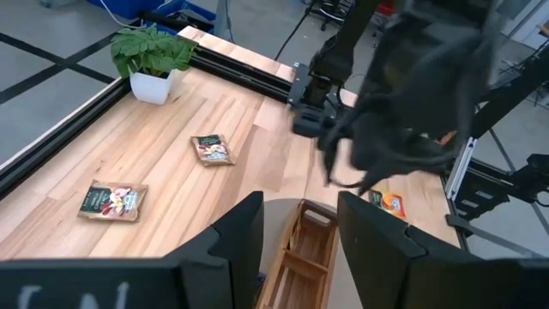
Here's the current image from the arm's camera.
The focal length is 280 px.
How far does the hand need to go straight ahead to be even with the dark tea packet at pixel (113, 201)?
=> approximately 24.4 cm
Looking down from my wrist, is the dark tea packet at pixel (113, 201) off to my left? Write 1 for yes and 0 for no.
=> 1
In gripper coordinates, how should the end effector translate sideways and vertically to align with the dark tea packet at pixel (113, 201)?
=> 23.9 cm to the left, 13.4 cm down
